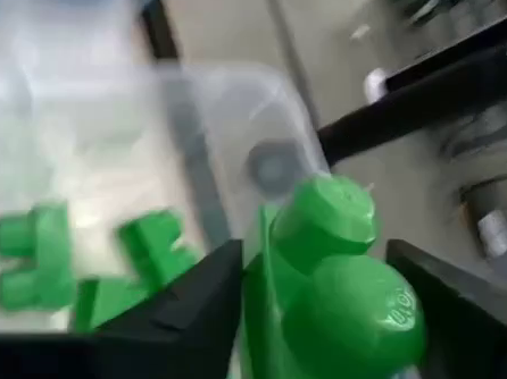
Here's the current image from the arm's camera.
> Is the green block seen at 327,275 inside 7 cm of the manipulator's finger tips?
yep
